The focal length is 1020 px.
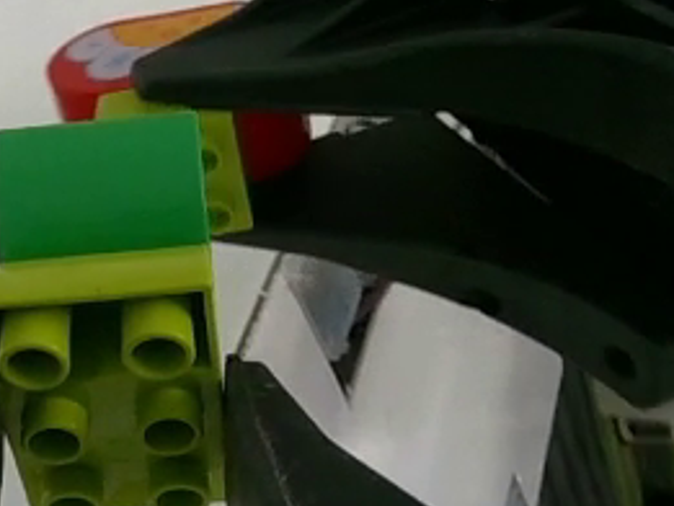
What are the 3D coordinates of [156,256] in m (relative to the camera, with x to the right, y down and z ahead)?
(-0.024, 0.001, 0.132)

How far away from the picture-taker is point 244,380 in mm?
132

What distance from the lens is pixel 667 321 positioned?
0.690 feet

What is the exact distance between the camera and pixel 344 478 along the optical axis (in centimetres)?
9.8

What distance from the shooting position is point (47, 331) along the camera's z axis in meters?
0.123

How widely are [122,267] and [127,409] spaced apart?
2.2 cm

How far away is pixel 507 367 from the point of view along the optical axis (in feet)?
3.382

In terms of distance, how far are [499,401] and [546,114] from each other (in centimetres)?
83.9

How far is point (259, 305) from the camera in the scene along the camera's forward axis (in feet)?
1.887

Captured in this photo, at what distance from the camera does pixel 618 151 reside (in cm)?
18.9

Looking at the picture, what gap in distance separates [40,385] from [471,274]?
12.3cm

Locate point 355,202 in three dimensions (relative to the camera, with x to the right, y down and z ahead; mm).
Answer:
(4, -12, 246)

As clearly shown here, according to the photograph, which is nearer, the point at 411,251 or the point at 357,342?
the point at 411,251

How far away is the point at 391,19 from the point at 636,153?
6.4cm

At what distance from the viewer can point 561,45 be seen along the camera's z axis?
18.5 cm

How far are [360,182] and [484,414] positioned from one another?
0.734m

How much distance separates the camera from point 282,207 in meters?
0.246

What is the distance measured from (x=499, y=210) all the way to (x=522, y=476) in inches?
34.66

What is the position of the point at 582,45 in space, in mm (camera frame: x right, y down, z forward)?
(41, -36, 182)
